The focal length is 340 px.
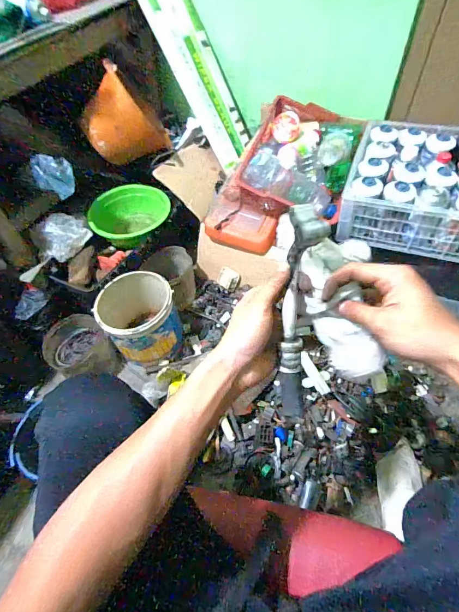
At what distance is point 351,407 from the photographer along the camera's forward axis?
75.2cm

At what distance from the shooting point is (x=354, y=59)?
87.6 centimetres

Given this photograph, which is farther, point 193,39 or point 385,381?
point 193,39

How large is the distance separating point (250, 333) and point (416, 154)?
29.20 inches

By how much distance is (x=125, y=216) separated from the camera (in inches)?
40.37

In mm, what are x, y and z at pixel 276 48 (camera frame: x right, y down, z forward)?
(127, -697, 928)

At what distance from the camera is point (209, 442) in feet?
2.483

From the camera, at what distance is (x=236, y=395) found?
0.336 meters

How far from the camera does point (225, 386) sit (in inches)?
12.92

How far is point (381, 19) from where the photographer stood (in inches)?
31.09

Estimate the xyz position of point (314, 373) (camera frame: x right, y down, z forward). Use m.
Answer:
(0.191, 0.154, 0.772)

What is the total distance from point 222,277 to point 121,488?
739mm

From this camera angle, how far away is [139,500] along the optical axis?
0.285 m

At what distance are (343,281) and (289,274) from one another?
0.053 metres

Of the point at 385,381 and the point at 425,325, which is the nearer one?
the point at 425,325

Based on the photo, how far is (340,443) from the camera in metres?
0.704

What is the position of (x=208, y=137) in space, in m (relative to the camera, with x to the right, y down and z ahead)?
(-0.061, -0.493, 1.006)

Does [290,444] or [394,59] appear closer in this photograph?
[290,444]

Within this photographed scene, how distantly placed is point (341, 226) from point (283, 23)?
553mm

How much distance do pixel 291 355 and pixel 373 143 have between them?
28.51 inches

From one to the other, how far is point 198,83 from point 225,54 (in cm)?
13.8

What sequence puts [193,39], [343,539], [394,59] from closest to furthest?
[343,539] < [394,59] < [193,39]

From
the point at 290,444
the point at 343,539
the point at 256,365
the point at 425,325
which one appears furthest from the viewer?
the point at 290,444
